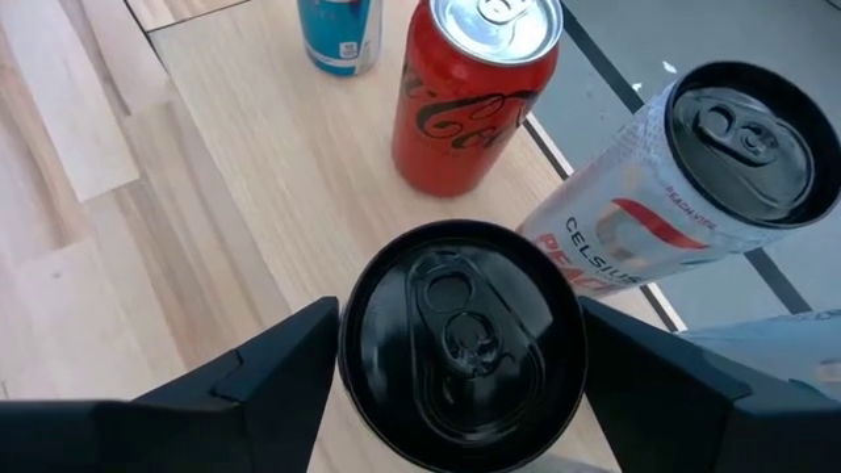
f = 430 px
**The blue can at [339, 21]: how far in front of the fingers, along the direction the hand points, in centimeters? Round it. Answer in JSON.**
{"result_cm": 18}

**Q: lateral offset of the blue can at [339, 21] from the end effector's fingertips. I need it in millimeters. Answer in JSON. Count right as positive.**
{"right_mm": -55}

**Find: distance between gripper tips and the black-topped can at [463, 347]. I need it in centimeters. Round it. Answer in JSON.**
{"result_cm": 2}

